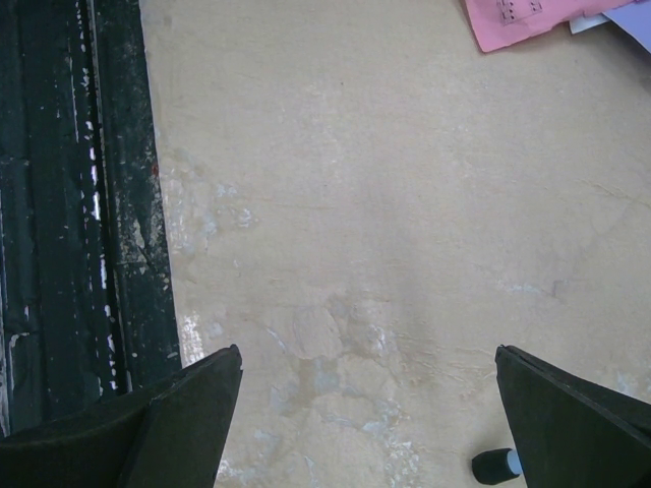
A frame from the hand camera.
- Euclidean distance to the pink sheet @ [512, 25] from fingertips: 28.1 centimetres
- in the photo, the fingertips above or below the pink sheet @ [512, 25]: below
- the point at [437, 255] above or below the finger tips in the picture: above
